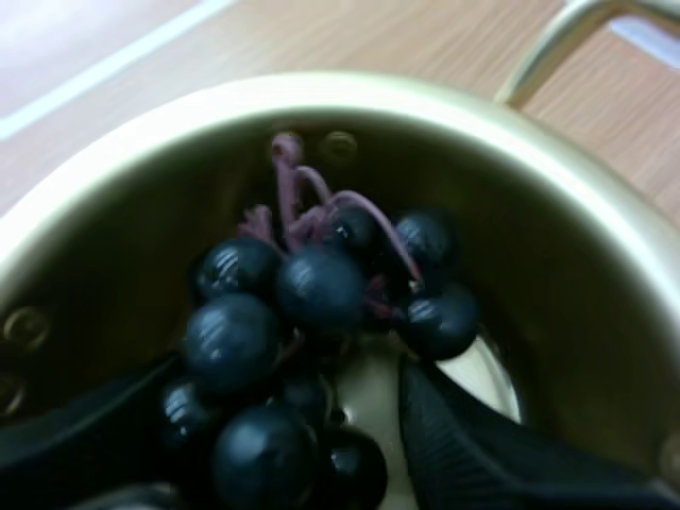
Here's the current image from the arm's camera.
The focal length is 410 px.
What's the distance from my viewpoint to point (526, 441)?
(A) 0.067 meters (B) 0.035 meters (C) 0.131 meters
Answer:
A
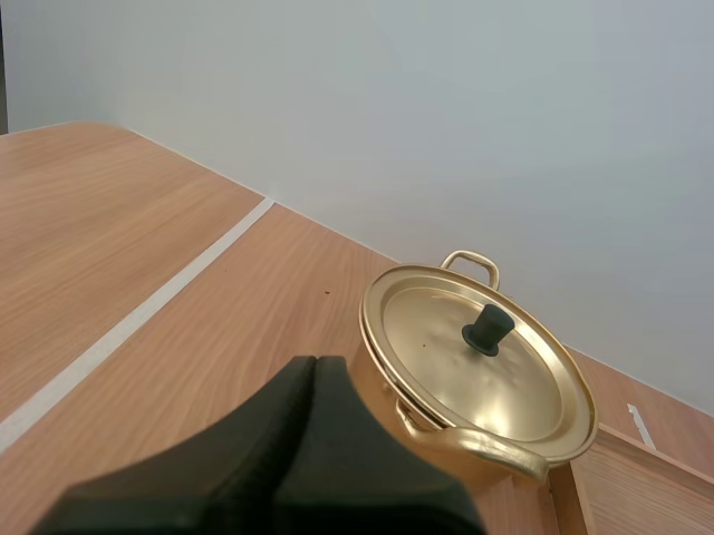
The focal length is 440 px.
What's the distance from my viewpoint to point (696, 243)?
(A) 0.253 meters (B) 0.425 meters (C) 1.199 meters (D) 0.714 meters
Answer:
B
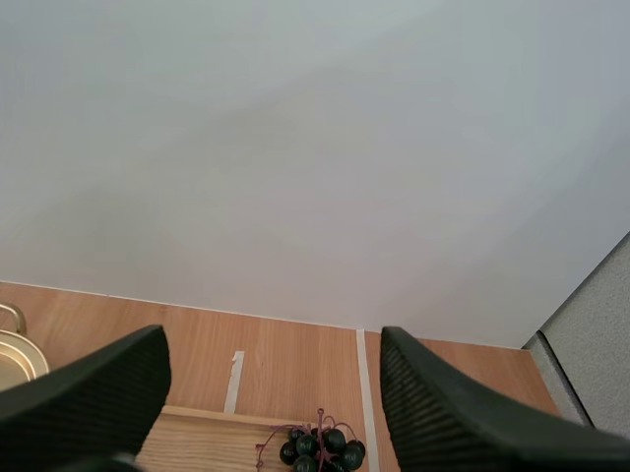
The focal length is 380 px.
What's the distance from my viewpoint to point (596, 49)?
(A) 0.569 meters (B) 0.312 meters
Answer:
B
